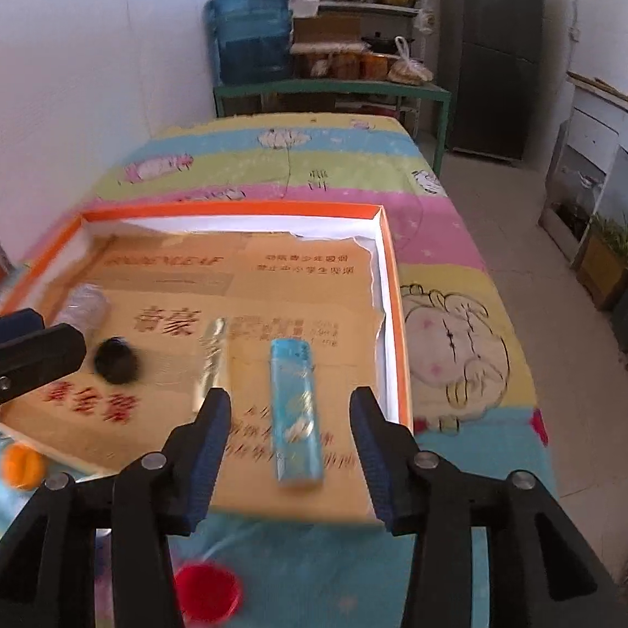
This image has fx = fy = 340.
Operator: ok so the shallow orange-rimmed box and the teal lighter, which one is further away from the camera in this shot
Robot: the shallow orange-rimmed box
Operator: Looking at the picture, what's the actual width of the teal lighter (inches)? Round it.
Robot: 1 inch
